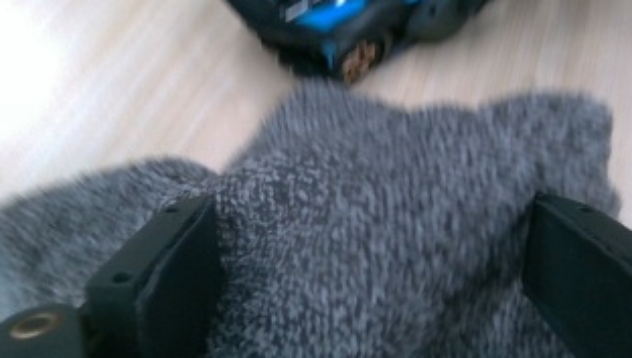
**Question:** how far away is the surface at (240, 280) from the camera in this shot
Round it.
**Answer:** around 9 cm

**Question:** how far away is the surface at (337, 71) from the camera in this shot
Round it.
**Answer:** around 16 cm

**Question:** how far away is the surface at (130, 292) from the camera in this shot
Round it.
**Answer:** around 6 cm

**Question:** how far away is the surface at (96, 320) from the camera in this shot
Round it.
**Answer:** around 6 cm

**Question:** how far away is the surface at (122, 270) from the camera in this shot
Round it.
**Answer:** around 7 cm

